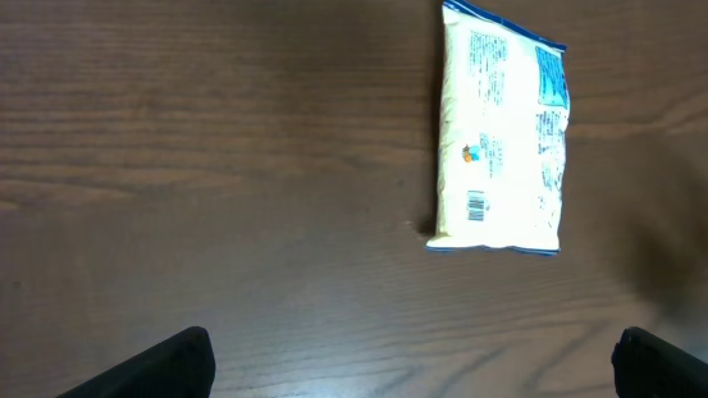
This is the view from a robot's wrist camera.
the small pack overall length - 20 centimeters
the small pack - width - 11 centimeters
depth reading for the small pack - 35 centimeters
